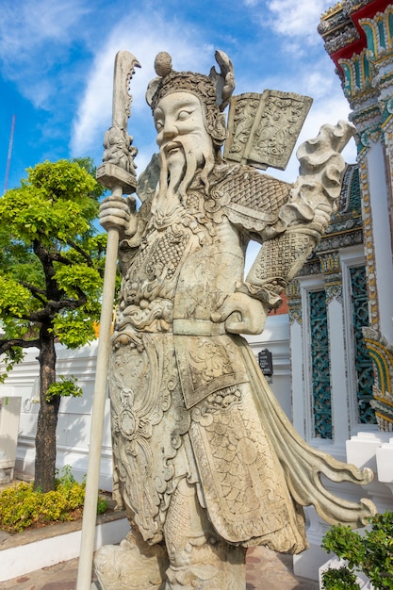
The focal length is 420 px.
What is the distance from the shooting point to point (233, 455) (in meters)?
2.05

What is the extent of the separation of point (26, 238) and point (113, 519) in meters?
3.53

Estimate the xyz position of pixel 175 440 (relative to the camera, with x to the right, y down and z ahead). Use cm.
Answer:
(-10, 73, 212)

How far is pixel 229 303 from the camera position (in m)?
2.24

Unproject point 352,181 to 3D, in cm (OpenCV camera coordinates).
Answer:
(211, -153, 570)

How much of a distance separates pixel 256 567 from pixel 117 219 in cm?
358

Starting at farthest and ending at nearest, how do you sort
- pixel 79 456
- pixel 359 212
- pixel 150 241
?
pixel 79 456 > pixel 359 212 > pixel 150 241

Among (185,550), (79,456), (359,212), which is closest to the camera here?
(185,550)

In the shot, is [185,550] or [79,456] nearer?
[185,550]

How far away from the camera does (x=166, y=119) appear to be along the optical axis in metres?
2.61

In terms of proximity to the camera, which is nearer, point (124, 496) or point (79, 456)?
point (124, 496)

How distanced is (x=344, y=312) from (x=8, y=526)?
4.49 m

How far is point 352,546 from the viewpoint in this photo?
2.15 meters

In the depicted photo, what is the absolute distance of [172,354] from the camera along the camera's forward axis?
7.33 ft

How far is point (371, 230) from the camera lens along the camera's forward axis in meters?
4.51

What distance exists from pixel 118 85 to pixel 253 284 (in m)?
1.51

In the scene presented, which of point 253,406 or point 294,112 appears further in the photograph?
point 294,112

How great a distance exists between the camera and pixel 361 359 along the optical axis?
4938 mm

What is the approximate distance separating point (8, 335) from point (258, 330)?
4.58 m

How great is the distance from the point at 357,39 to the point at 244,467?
513 cm

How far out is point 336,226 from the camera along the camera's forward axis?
529 cm

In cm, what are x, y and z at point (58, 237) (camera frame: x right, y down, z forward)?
(-175, -74, 536)

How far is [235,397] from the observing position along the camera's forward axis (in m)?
2.15
